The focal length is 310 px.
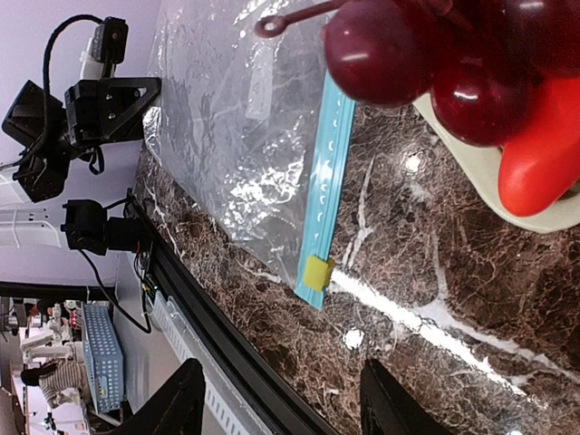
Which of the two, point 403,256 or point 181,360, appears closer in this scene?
point 403,256

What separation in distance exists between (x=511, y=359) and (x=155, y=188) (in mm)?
543

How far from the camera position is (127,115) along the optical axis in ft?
0.879

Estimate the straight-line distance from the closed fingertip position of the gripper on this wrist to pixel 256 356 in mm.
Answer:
179

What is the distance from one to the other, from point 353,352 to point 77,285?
0.782 m

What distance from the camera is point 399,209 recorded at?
0.169m

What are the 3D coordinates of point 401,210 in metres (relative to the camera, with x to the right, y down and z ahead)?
(0.068, -0.004, 0.169)

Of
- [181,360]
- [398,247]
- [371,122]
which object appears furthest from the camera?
[181,360]

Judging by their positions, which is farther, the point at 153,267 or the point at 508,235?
the point at 153,267

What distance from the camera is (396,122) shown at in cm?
17.4

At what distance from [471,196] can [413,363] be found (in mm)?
96

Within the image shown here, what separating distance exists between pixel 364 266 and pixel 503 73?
0.154m

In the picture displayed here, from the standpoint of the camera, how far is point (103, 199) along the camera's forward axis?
67.8 cm

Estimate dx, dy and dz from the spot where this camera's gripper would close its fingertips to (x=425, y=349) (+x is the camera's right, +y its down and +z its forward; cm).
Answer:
(7.8, 1.9, 5.2)

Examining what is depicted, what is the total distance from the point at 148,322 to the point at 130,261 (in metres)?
0.193

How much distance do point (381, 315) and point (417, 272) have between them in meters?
0.034

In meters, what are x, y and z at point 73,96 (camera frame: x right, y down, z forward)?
(-0.214, -0.125, 0.253)

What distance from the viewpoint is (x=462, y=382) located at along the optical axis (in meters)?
0.126

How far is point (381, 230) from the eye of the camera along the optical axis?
0.177m

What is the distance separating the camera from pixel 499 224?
124 mm

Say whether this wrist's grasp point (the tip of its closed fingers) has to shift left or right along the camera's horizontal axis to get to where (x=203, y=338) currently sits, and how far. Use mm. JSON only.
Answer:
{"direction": "left", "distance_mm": 91}

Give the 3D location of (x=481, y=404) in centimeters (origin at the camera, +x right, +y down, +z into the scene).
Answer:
(10.1, 9.4, 11.5)

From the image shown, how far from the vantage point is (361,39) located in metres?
0.041

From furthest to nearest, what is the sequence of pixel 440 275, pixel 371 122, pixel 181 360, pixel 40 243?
pixel 40 243
pixel 181 360
pixel 371 122
pixel 440 275

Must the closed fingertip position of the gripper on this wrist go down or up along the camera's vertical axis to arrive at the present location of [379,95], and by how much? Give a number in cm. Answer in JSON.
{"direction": "up", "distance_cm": 7.2}

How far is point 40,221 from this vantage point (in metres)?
0.410

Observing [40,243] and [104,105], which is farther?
[40,243]
